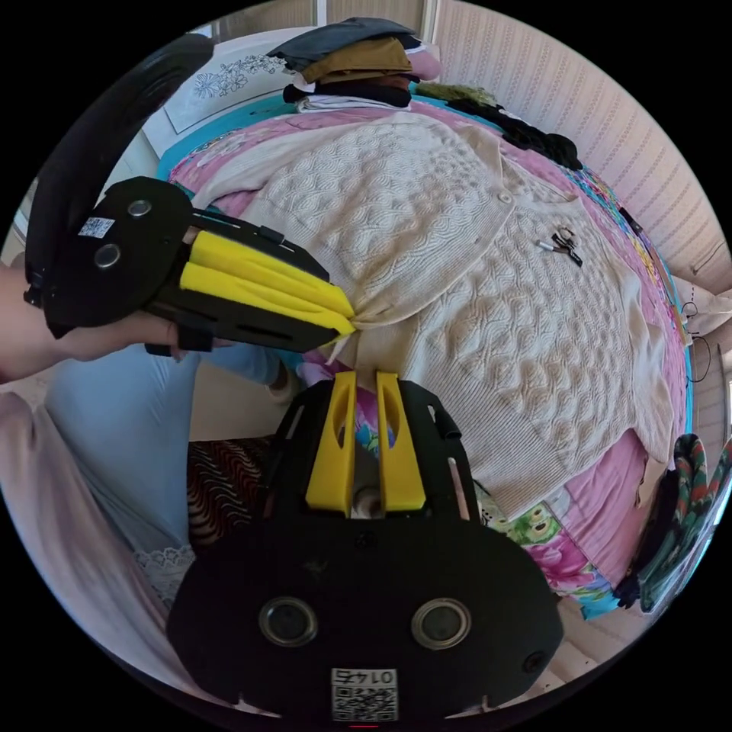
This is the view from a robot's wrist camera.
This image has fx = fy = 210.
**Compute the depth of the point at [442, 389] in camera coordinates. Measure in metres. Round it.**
0.15 m.

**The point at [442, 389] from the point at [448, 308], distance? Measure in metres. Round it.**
0.06 m.

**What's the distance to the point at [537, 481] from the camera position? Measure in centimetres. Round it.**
13 cm.

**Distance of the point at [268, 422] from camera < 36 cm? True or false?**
False.

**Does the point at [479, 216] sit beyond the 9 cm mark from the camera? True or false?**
True.

